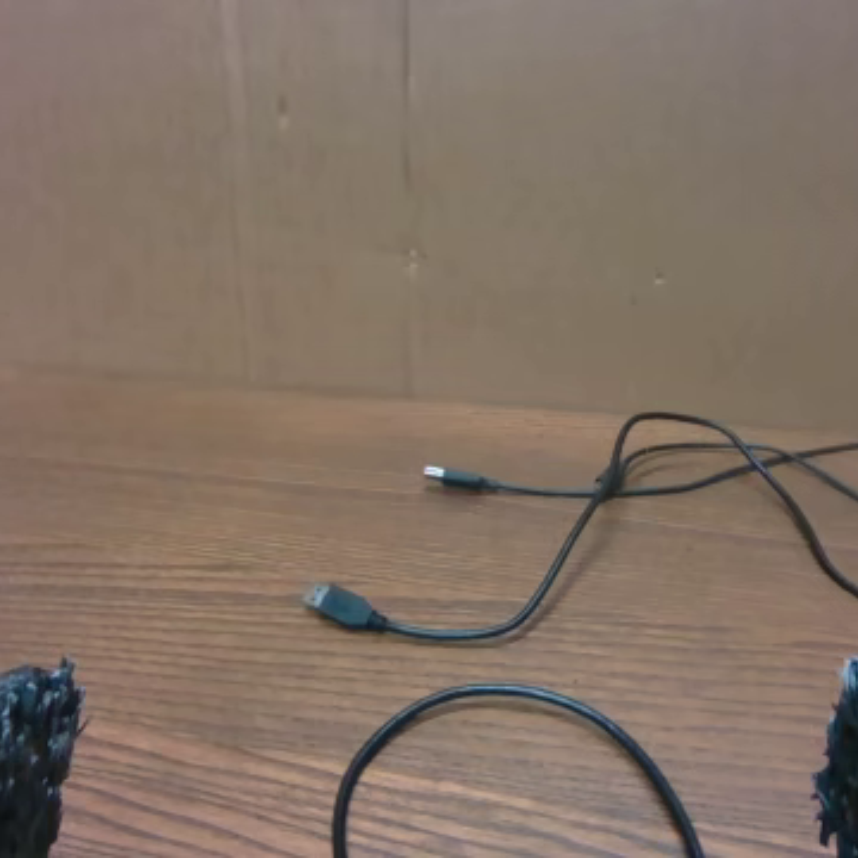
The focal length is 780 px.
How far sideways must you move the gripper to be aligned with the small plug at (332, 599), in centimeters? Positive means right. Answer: -6.7
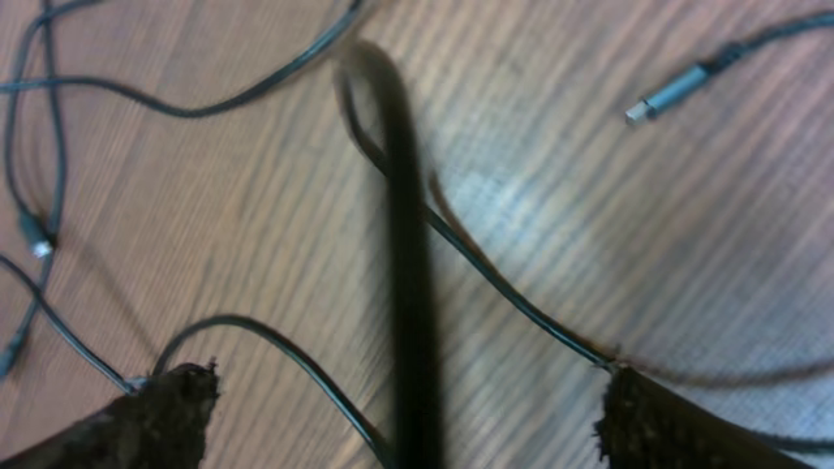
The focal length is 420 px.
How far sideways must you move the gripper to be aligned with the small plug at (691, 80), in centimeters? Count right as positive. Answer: +10.5
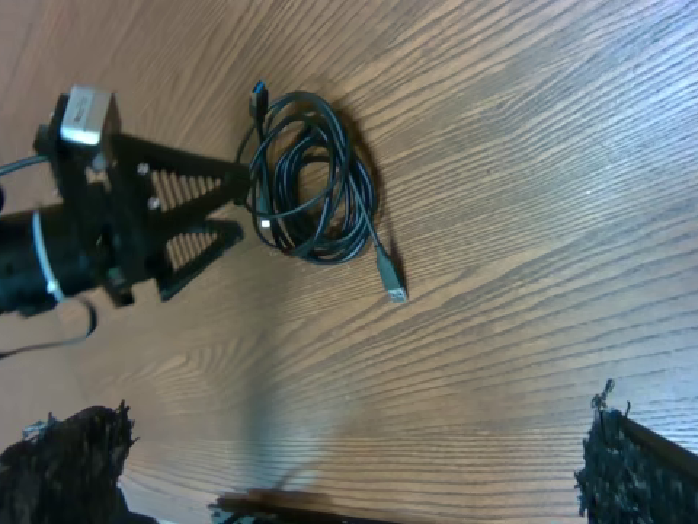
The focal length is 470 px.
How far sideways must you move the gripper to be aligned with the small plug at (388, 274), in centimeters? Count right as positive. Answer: +1.9
